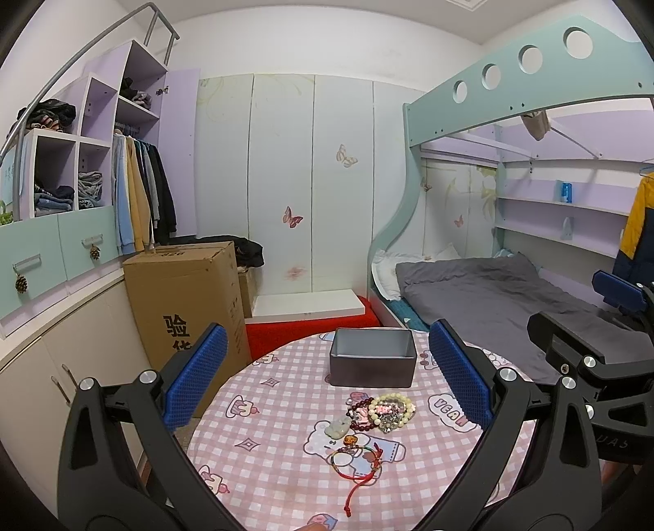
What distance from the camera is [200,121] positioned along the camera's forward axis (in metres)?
1.290

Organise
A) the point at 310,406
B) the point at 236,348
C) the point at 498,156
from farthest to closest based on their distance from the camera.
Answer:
the point at 498,156, the point at 236,348, the point at 310,406

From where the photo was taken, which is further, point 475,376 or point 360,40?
point 360,40

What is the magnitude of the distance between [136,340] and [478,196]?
231.8 centimetres

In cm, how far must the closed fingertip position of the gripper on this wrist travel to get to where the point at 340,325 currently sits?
127.2

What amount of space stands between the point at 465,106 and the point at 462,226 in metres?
1.031

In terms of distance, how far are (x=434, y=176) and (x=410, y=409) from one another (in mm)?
1625

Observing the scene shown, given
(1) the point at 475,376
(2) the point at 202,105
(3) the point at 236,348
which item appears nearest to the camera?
(1) the point at 475,376

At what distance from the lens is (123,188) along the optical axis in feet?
2.704

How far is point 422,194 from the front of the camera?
5.324 feet

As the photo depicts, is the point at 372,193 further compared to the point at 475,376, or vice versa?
the point at 372,193

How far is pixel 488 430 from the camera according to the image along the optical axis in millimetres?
44

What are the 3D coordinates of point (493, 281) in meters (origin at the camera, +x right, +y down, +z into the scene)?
(0.978, 0.179, 1.266)

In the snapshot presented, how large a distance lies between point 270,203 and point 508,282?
1.531m

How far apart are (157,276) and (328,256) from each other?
1.049 m

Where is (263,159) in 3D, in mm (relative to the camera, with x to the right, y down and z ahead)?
(-394, -556, 1426)

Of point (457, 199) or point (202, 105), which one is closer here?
point (202, 105)

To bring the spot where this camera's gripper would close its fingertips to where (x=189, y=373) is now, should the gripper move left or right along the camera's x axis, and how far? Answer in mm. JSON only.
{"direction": "left", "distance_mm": 50}

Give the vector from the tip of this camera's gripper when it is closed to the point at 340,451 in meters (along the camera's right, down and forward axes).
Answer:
(0.015, 0.225, 0.121)

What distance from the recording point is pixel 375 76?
1418 millimetres

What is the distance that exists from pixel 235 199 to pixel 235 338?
85.9 cm

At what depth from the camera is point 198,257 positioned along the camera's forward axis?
2.667 feet

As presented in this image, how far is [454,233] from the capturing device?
1.721m

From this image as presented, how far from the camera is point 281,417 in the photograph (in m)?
0.314

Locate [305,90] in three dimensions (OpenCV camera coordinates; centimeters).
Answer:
(-15.3, -102.5, 136.9)

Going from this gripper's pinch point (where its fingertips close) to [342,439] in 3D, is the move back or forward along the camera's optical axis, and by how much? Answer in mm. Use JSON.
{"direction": "forward", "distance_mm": 144}

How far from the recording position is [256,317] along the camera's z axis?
50.76 inches
